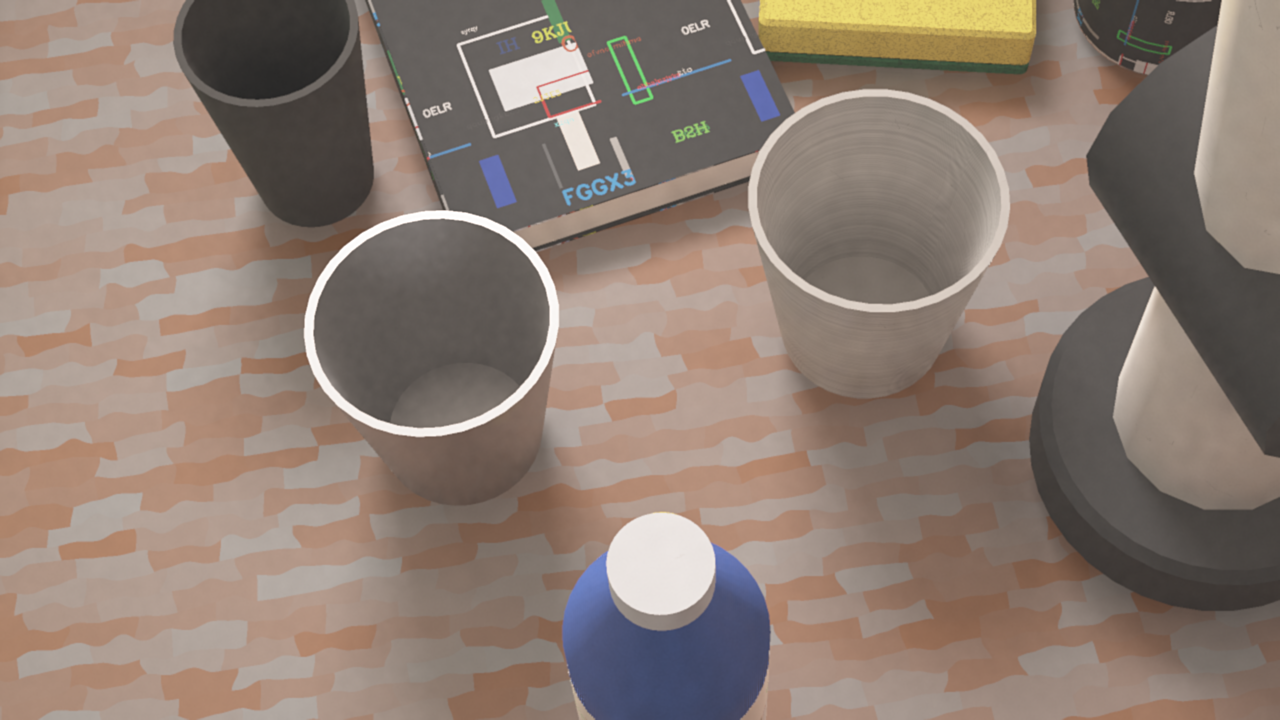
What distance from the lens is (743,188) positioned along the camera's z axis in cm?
82.1

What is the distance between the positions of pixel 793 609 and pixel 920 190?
0.540ft

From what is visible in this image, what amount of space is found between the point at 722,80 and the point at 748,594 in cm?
29.0

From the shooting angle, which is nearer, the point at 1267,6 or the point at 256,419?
the point at 1267,6

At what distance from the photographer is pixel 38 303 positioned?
80.9 cm

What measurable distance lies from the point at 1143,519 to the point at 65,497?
0.403 meters

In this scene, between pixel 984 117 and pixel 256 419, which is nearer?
pixel 256 419

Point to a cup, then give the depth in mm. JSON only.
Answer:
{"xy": [439, 350], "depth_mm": 776}

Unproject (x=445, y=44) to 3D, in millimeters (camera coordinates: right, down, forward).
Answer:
(-81, -131, 833)

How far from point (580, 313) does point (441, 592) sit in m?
0.127

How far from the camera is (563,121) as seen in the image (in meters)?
0.813

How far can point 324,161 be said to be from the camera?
773 mm

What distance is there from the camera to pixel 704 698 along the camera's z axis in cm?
58.3

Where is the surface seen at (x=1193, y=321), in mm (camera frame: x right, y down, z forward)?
(165, -11, 598)

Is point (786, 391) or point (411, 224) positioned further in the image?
point (786, 391)

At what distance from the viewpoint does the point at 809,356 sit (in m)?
0.753

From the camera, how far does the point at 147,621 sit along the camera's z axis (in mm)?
746

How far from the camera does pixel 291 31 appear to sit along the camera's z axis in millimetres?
787
